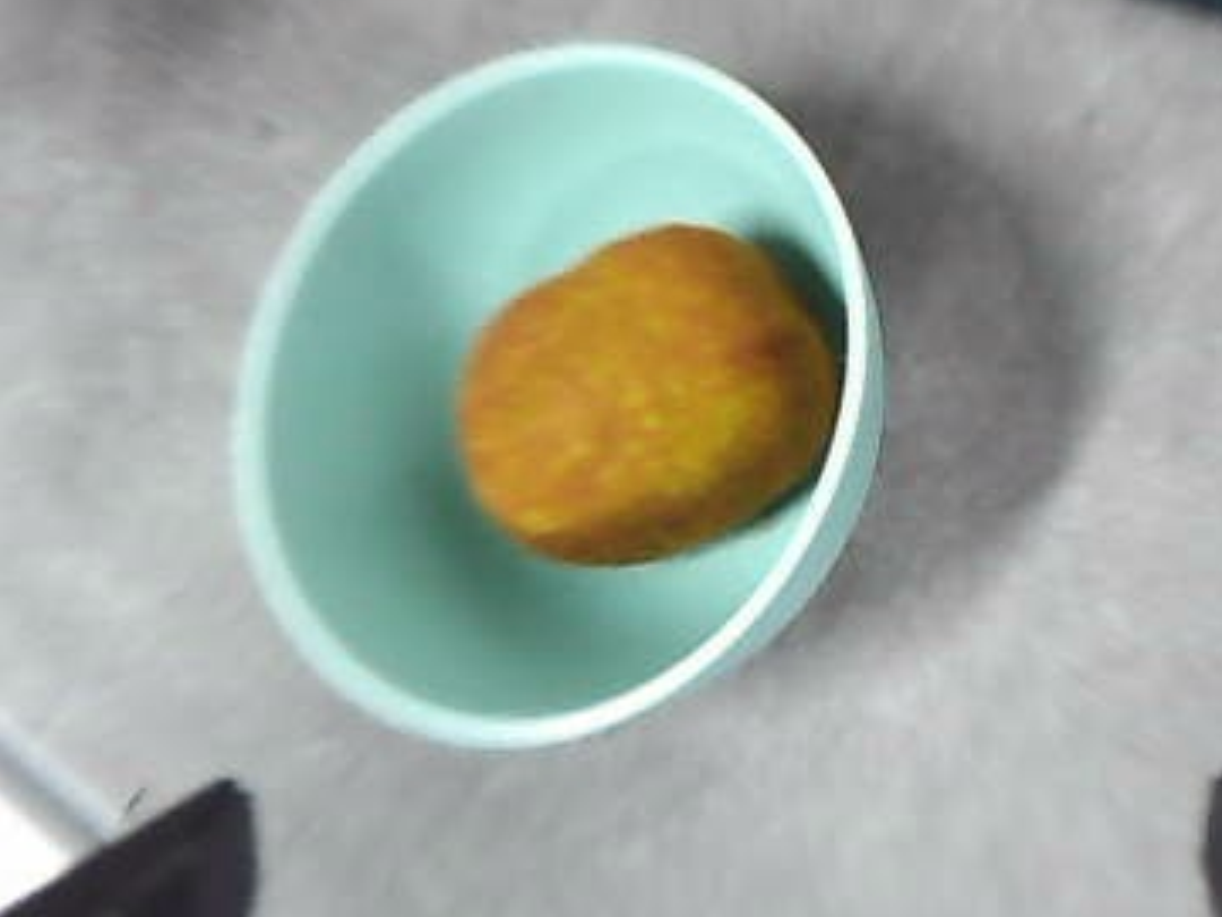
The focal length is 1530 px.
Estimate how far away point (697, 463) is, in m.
0.262
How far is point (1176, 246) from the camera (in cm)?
27.4
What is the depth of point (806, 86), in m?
0.312
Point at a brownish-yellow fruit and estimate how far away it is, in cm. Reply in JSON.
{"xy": [650, 395], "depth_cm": 26.1}
